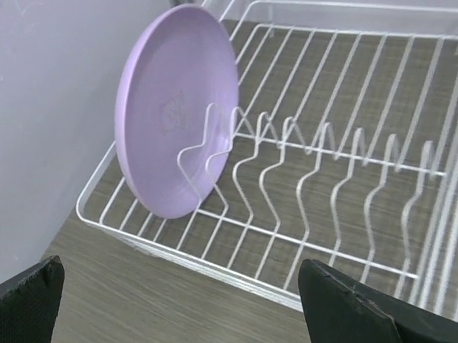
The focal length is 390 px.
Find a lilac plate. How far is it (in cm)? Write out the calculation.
Location: (180, 69)
Opposite edges: (155, 214), (195, 5)
Size in the image = sqrt((195 - 155)^2 + (214 - 5)^2) = 213 px
Actual size: about 18.7 cm
Depth = focal length * actual size / size in the image = 390 * 18.7 / 213 = 34.2 cm
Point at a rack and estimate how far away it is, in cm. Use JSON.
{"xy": [363, 129], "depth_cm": 43.7}
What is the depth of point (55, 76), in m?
0.454
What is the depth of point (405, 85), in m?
0.449
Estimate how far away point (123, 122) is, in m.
0.312
